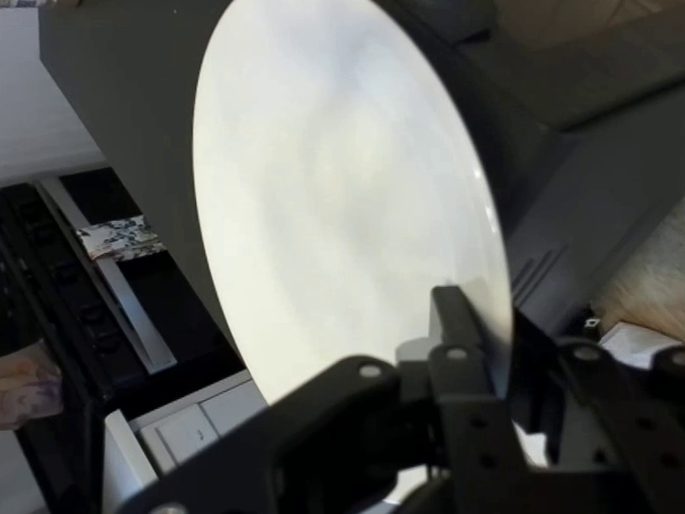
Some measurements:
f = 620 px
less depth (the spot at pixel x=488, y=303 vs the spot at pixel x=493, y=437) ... spot at pixel x=493, y=437
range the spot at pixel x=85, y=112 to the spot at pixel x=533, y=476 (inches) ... 14.5
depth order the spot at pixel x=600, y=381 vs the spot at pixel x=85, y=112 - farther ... spot at pixel x=85, y=112
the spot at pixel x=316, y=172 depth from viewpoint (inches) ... 7.8
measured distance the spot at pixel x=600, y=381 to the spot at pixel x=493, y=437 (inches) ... 1.3
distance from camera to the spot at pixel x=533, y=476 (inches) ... 3.4
